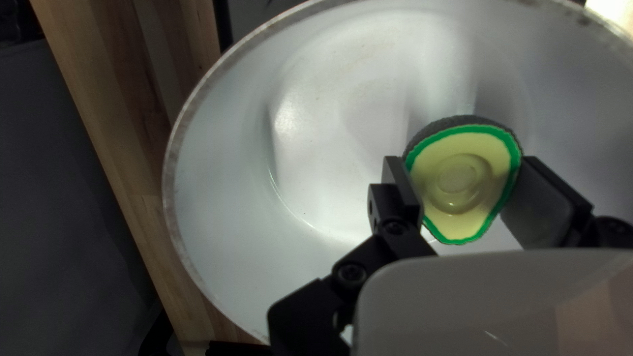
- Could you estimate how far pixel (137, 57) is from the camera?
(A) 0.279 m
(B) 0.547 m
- (A)
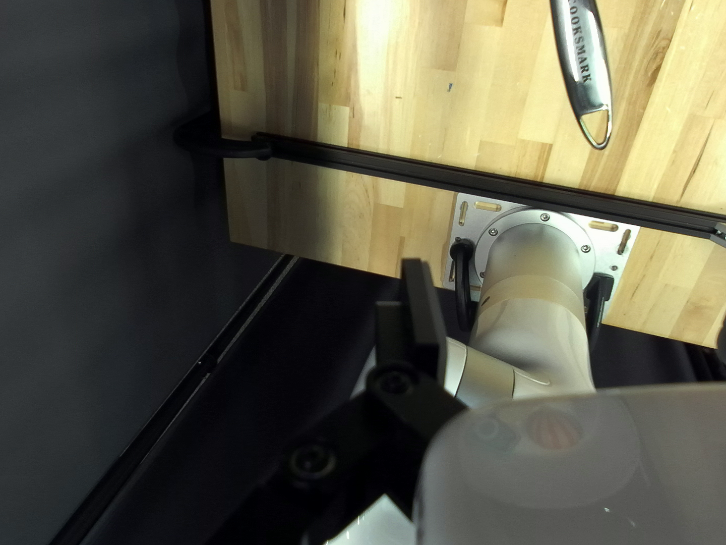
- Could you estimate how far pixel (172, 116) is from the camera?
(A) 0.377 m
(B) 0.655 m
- (B)
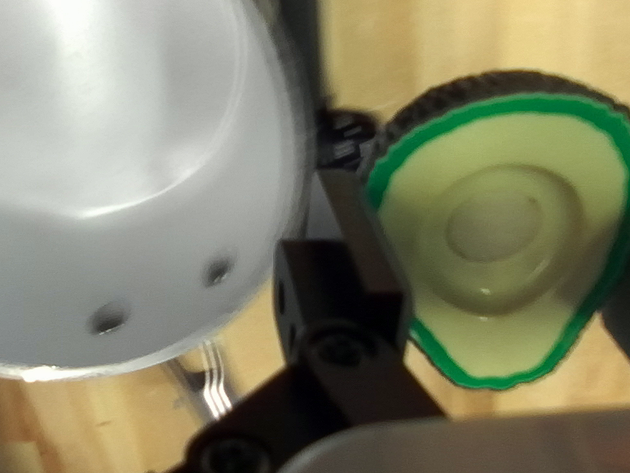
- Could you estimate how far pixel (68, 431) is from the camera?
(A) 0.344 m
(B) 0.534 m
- (B)
